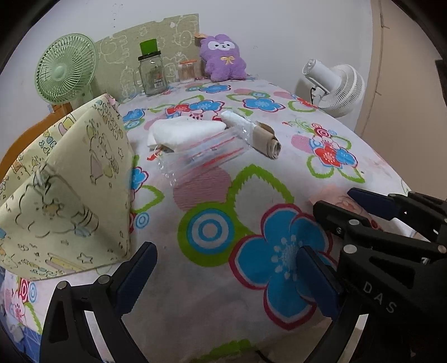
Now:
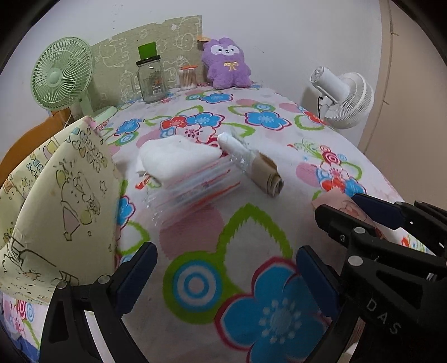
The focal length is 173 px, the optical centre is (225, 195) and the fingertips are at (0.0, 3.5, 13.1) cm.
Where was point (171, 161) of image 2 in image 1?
[182, 130]
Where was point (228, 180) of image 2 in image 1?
[233, 145]
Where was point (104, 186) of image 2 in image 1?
[121, 153]
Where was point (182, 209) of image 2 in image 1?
[193, 169]
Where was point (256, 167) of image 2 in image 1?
[257, 135]
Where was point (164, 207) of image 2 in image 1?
[177, 167]
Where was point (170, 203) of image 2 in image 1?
[182, 164]
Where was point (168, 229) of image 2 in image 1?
[181, 186]
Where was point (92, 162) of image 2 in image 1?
[112, 130]
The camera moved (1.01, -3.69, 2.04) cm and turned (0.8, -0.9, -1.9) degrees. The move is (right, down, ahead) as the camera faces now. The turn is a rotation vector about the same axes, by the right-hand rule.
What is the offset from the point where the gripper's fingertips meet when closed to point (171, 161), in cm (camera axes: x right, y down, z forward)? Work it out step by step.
Same point in image 1: (182, 130)
Lens distortion: too large to triangulate
Depth by eye ≈ 15.9 cm
Right of the camera ≈ -5.1 cm
Down from the camera ≈ -3.3 cm
From the fingertips = (right, down, depth) − fingertips = (-5.1, -3.3, 15.9) − (0.0, 3.5, 13.1) = (-5.1, -6.8, 2.8) cm
Would closing now pinch that exact spot? no
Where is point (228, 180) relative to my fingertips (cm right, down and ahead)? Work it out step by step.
Same point in image 1: (233, 145)
Lens distortion: small
With the camera's turn undone = (233, 145) rotated by (-0.8, 0.9, 1.9) degrees = (237, 148)
Shift in y = 148 − 180 = -32 px
Pixels from centre = 148 − 195 = -47 px
Depth = (focal length × move down − pixels from centre × move ahead) / shift = (173 × (-3.69) − (-47) × 2.04) / (-32) = (-638.37 − (-95.88)) / (-32) = -542.49 / (-32) = 17.0 cm
Right of the camera = (x − centre x) × depth / focal length = (228 − 225) × 17.0 / 173 = 0.3 cm
Down from the camera = (y − centre y) × depth / focal length = (180 − 195) × 17.0 / 173 = -1.5 cm
From the fingertips = (right, down, depth) − fingertips = (0.3, -1.5, 17.0) − (0.0, 3.5, 13.1) = (0.3, -5.0, 3.9) cm
Would closing now pinch that exact spot? no
